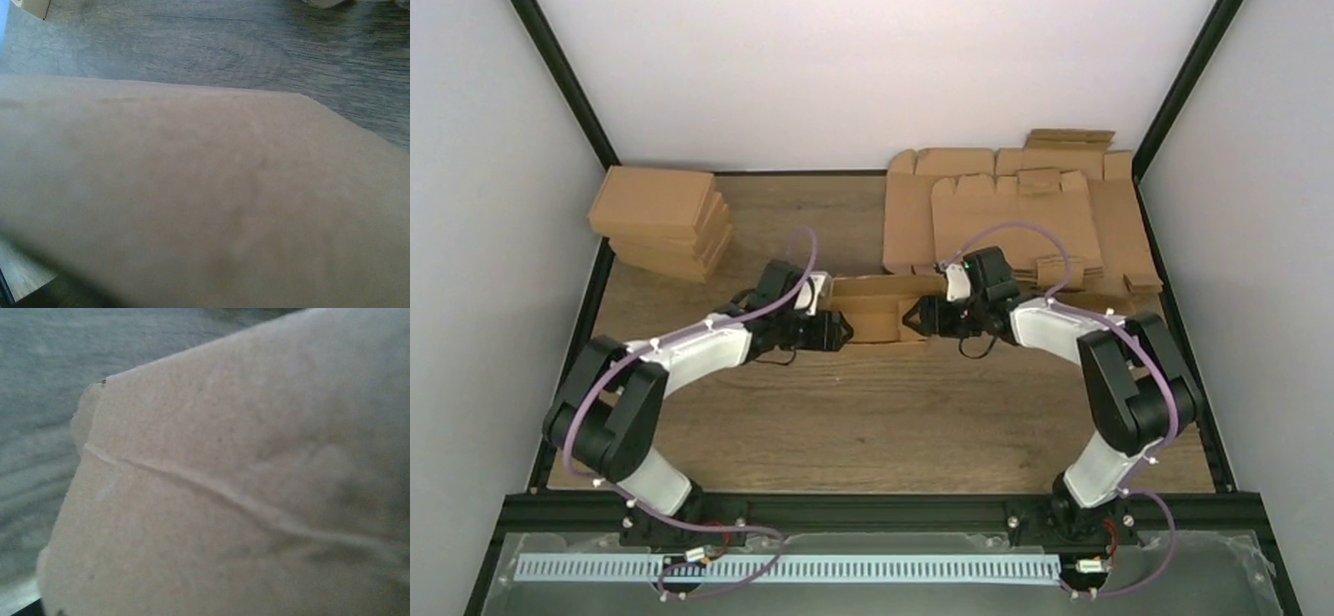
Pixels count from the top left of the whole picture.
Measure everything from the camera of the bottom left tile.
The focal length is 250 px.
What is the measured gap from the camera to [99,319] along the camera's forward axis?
0.140 m

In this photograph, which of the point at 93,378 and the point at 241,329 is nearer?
the point at 93,378

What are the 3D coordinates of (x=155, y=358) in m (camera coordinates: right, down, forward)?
(-0.032, -0.065, 0.154)

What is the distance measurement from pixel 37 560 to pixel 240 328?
194 mm

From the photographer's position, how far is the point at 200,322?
0.171 meters

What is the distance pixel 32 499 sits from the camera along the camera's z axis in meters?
0.118

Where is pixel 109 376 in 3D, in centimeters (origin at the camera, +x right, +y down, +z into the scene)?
(-5.5, -4.9, 14.0)

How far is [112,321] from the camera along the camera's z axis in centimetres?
14.3

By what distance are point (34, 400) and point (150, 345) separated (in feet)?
0.235

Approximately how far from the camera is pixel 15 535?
0.114m

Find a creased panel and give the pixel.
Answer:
[243,501]

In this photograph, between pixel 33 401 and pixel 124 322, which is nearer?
pixel 33 401

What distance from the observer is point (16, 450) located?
0.383 ft

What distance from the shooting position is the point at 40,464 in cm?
12.1

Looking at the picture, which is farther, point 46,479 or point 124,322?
point 124,322

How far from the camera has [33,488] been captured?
0.389ft
